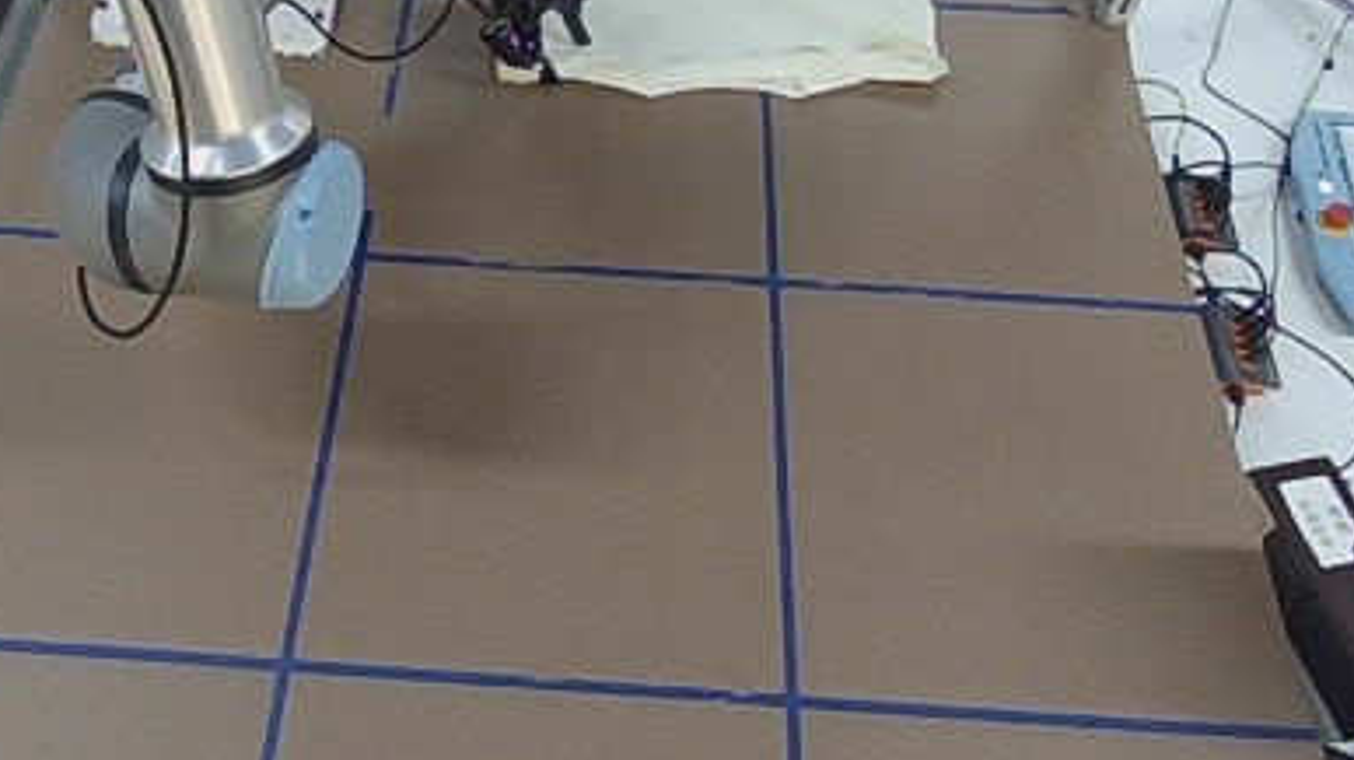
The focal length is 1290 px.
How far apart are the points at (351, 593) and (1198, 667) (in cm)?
67.8
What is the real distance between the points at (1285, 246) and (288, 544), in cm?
108.6
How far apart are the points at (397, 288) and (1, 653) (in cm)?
46.0
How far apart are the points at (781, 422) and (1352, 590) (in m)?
0.491
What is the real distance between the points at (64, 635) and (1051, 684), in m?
0.781
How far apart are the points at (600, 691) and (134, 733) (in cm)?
35.8
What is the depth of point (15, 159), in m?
1.315
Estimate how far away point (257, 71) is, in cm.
81.2
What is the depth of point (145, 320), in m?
1.211
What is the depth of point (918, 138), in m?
1.346
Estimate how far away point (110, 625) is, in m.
1.037
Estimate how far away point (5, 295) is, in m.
1.222
